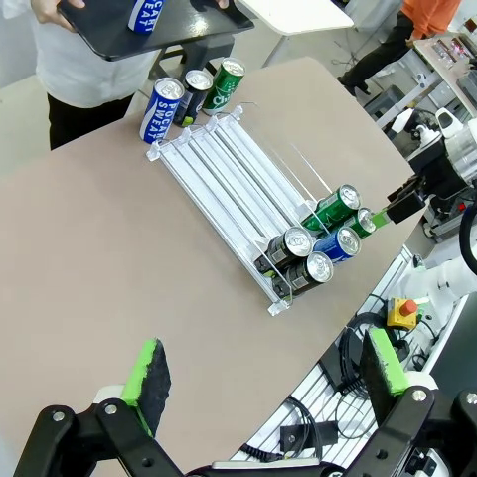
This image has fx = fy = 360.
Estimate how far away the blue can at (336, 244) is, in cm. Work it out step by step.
Physical size: about 5.2 cm
Edges: (330, 233), (346, 260)
Apparent size = sqrt((346 - 330)^2 + (260 - 233)^2) = 31 px
Depth = focal length * physical size / apparent size = 360 * 5.2 / 31 = 60.4 cm
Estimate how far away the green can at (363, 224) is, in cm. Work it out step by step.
Physical size: about 4.5 cm
Edges: (354, 214), (370, 233)
Apparent size = sqrt((370 - 354)^2 + (233 - 214)^2) = 25 px
Depth = focal length * physical size / apparent size = 360 * 4.5 / 25 = 64.8 cm
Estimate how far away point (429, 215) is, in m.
2.39
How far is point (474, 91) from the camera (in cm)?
161.5
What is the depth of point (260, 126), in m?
0.80
